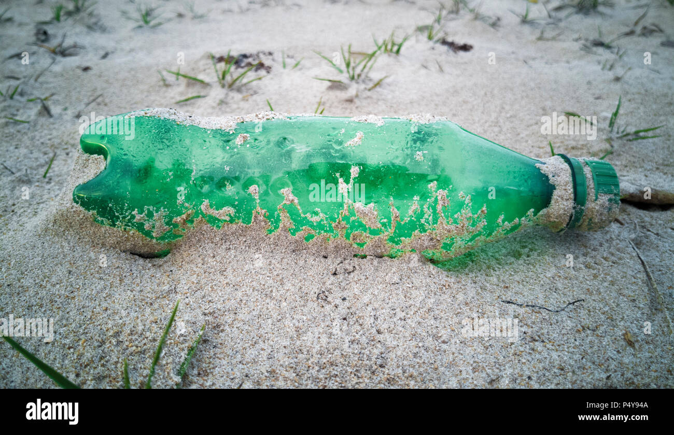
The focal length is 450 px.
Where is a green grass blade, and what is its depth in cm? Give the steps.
Position in the image: (160, 347)
Endpoints: (145, 388), (178, 300)
Span in pixels = sqrt((178 - 145)^2 + (388 - 300)^2) = 94 px
Real span ≈ 3.2 cm
Distance from the camera = focal length * real span / span in pixels = 450 * 3.2 / 94 = 15.3 cm
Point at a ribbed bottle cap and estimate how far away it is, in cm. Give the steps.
Position in the image: (588, 201)
Endpoints: (590, 159), (595, 229)
Span in pixels = sqrt((595 - 590)^2 + (229 - 159)^2) = 70 px
Real span ≈ 3.0 cm
Distance from the camera = focal length * real span / span in pixels = 450 * 3.0 / 70 = 19.3 cm
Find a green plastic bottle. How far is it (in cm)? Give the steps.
Position in the image: (336, 182)
Endpoints: (85, 150), (619, 198)
Span in pixels = sqrt((619 - 85)^2 + (198 - 150)^2) = 536 px
Real span ≈ 22.2 cm
Distance from the camera = focal length * real span / span in pixels = 450 * 22.2 / 536 = 18.6 cm
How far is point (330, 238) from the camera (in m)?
0.189
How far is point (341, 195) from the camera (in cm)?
18.3
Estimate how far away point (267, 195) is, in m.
0.184
